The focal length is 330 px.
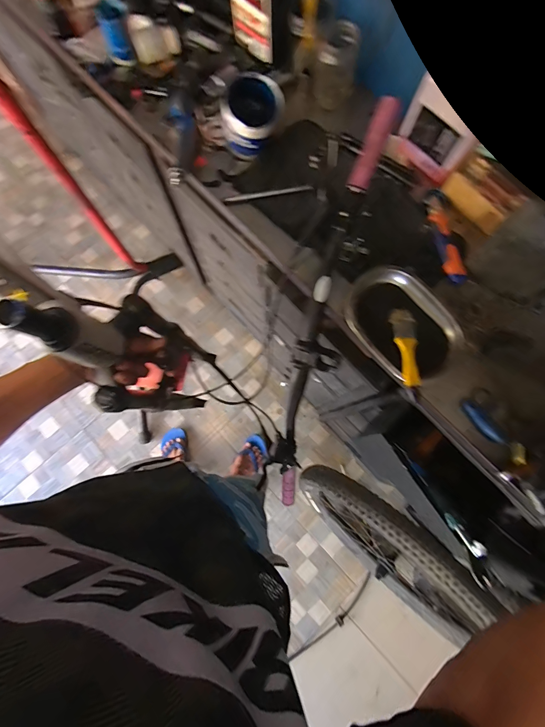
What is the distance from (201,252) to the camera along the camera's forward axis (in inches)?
44.11

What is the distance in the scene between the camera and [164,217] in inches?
52.36

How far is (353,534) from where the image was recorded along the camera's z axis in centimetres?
119.0

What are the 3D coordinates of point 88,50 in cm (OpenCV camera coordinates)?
(-38.1, -64.9, 68.9)

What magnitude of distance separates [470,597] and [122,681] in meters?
0.729

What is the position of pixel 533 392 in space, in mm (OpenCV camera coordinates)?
(454, 50, 579)

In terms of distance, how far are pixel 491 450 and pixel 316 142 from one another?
65.5 cm

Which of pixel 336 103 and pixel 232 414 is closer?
pixel 336 103

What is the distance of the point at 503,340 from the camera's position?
582 millimetres

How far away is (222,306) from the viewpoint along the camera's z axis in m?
1.484

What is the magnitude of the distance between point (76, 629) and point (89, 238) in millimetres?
1686

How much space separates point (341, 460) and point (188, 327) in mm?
880

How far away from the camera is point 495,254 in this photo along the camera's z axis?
1.796ft

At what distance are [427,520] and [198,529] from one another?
0.585 meters

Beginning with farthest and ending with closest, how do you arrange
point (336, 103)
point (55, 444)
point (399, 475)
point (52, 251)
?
point (52, 251) → point (55, 444) → point (399, 475) → point (336, 103)

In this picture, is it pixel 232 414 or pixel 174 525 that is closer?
pixel 174 525

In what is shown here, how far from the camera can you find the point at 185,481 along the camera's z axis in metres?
0.432

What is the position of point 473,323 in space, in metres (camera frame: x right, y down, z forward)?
(0.357, -0.072, 0.593)

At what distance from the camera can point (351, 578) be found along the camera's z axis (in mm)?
1254

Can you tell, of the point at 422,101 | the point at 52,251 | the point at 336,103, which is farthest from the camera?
the point at 52,251

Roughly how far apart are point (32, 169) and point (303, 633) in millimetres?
2302

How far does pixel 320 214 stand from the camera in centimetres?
51.6

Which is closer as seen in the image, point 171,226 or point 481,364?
point 481,364
